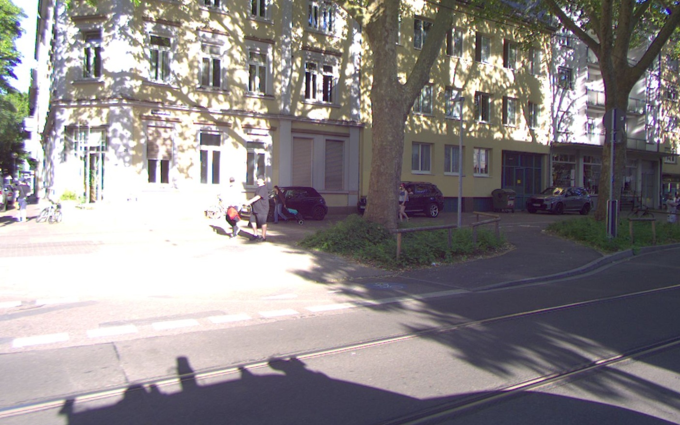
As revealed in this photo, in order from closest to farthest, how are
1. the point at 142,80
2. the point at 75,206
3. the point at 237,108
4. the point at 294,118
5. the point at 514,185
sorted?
the point at 75,206
the point at 142,80
the point at 237,108
the point at 294,118
the point at 514,185

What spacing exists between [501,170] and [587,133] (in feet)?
30.7

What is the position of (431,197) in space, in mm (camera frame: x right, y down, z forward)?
(4738, -779, 25367)

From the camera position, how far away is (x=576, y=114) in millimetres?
37124

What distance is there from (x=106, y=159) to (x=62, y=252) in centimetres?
1030

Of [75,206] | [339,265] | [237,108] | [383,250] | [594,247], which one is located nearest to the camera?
[339,265]

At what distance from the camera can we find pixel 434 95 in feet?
93.8

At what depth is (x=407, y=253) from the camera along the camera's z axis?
411 inches

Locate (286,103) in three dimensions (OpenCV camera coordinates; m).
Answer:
(-2.66, -5.10, 22.97)

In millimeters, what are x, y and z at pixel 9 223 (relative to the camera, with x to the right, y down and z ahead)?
(-11262, 376, 15564)

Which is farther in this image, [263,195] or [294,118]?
[294,118]

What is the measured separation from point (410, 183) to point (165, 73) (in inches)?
507

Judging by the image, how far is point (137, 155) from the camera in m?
19.3

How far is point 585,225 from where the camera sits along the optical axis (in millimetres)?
15879

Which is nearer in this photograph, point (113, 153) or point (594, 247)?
point (594, 247)

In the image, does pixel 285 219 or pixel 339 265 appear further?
pixel 285 219

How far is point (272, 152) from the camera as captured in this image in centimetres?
2283

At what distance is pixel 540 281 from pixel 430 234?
17.1 feet

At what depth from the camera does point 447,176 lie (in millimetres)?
29537

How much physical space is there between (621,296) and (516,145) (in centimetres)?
2754

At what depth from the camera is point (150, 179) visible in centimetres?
1987

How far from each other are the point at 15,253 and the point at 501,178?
29527 mm

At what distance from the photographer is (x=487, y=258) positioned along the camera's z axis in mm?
10764
